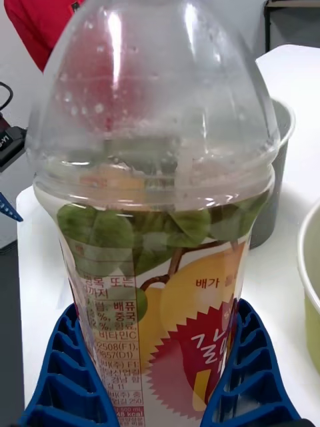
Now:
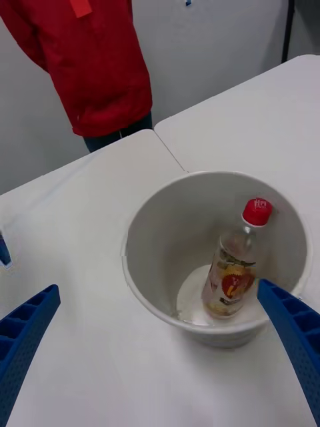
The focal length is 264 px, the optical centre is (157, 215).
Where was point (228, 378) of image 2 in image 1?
[249, 268]
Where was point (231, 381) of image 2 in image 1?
[252, 270]
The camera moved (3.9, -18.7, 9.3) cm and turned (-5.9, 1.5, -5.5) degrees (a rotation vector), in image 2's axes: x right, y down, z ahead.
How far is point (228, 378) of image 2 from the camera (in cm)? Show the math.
Same point in image 1: (249, 268)
Lens distortion: small
Without the rotation = (249, 268) rotated by (5.9, -1.5, 5.5) degrees = (236, 248)
Parallax in y = 248 − 378 = -130 px
Pixels from centre = 248 − 215 = 33 px
Depth = (focal length × move down − pixels from centre × move ahead) / parallax = (264 × (-18.7) − 33 × 9.3) / (-130) = (-4936.8 − 306.9) / (-130) = -5243.7 / (-130) = 40.3 cm
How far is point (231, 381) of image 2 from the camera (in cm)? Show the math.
Same point in image 1: (252, 270)
Lens distortion: too large to triangulate
Depth ≈ 39.3 cm
